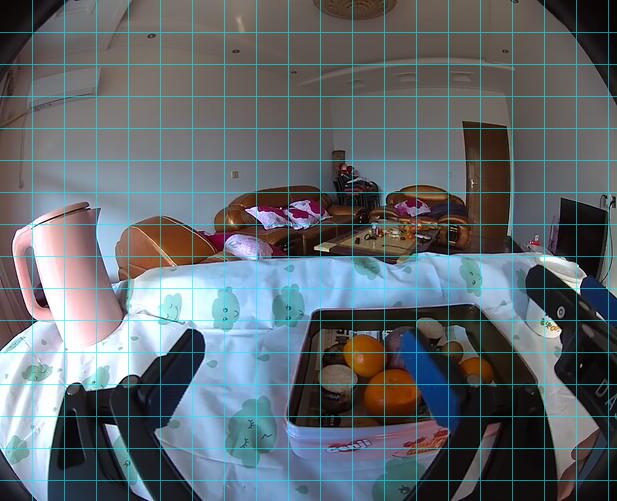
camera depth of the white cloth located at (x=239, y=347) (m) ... 0.26
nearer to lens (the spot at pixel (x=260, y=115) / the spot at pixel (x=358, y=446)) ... spot at pixel (x=358, y=446)
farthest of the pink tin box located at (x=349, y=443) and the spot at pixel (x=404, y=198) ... spot at pixel (x=404, y=198)
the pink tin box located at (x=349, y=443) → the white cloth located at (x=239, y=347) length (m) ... 0.18
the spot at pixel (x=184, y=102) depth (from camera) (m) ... 1.93
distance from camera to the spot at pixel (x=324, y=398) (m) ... 0.17
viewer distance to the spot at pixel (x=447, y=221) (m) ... 2.79
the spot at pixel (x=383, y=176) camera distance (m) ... 4.06
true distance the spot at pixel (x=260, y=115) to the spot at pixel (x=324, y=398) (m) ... 3.53
